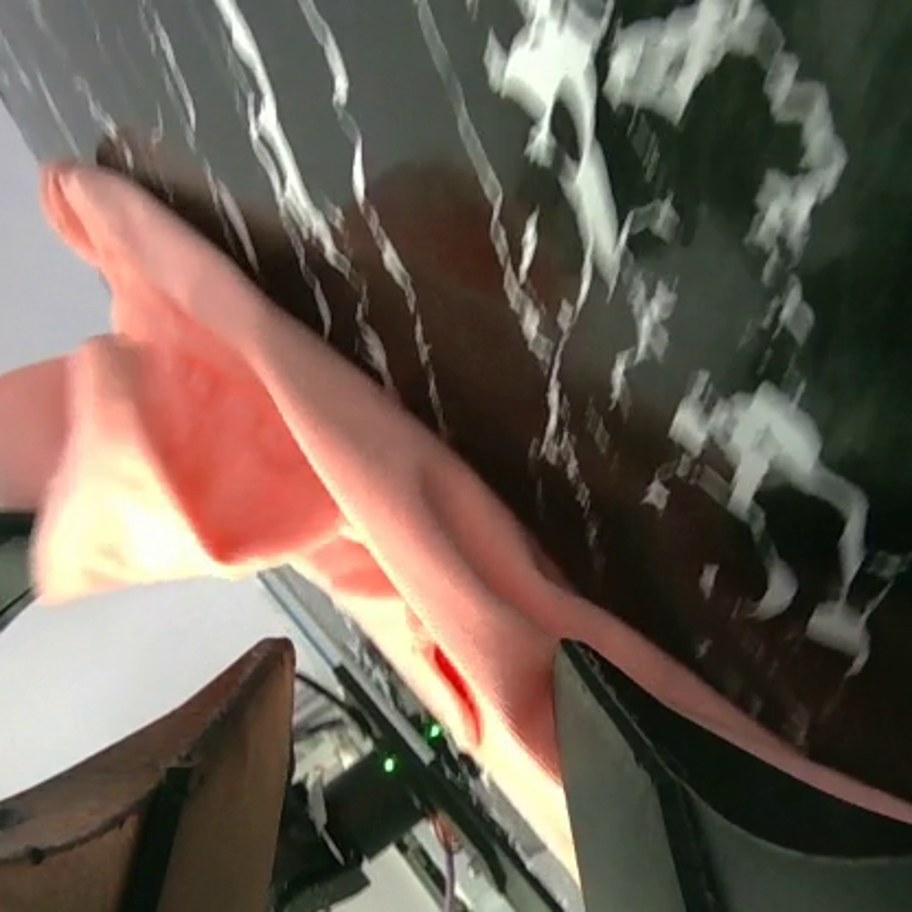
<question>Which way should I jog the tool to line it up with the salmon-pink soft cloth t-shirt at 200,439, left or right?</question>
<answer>Left.</answer>
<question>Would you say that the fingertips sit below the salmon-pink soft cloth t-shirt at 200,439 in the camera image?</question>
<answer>Yes.</answer>
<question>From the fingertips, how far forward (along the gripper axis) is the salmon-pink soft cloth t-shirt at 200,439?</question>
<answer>9.3 cm.</answer>
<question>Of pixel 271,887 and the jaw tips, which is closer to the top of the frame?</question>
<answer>The jaw tips.</answer>
